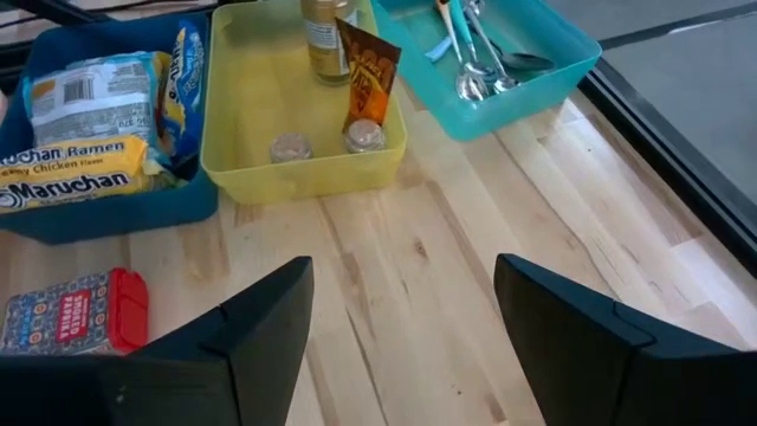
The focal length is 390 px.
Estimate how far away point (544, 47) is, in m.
0.488
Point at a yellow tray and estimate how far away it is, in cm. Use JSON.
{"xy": [269, 101], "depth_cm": 46.6}
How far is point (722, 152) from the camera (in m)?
1.526
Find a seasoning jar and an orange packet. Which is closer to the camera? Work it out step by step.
Seasoning jar: at (327, 33), depth ≈ 41.3 cm
Orange packet: at (371, 53), depth ≈ 34.7 cm
Compare the depths: 34.7 < 41.3
Closer to the camera: orange packet
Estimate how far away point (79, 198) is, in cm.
30.0
